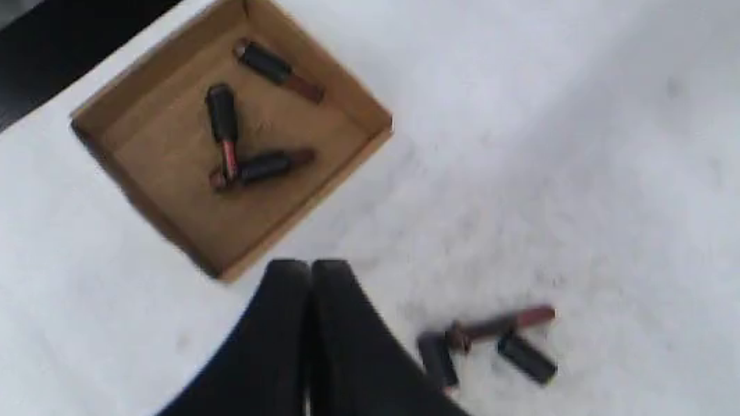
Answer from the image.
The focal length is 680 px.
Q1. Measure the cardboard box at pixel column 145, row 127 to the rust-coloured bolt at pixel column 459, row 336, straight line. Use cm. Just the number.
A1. 24.9

